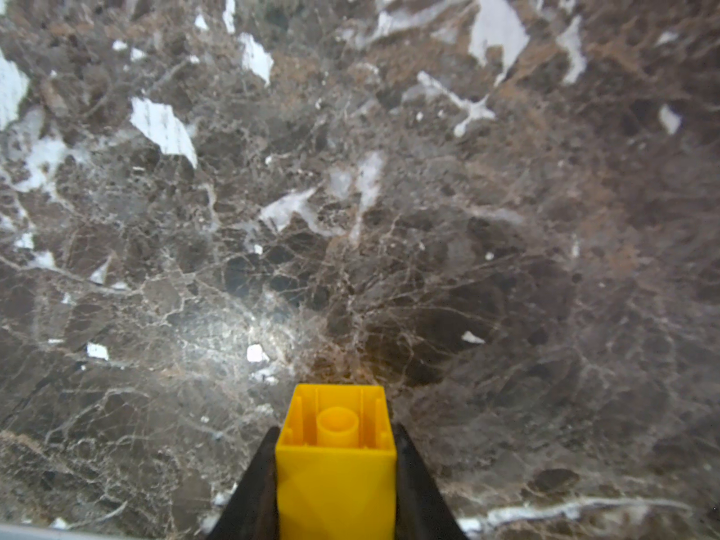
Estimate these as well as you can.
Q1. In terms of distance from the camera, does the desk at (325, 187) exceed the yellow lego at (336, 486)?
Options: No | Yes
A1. Yes

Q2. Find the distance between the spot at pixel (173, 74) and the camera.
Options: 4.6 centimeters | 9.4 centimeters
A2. 9.4 centimeters

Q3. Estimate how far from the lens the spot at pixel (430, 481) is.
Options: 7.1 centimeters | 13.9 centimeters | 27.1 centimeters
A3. 7.1 centimeters

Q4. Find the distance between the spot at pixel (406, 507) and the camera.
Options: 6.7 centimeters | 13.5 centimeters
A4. 6.7 centimeters

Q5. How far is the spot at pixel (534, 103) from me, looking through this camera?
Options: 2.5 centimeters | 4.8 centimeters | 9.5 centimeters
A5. 9.5 centimeters

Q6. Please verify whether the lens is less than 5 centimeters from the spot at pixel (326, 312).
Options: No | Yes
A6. No

